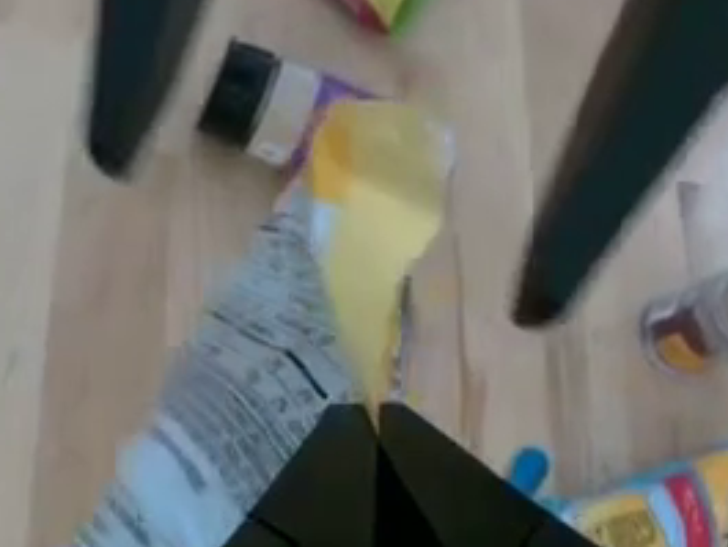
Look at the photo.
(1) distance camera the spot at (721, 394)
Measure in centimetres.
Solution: 47.9cm.
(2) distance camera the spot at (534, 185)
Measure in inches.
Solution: 18.6in.
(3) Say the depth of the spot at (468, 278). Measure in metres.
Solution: 0.439m.
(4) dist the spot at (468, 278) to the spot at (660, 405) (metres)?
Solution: 0.119m.
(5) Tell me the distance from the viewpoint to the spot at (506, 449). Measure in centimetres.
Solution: 41.9cm.
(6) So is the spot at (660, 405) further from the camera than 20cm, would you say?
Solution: Yes.
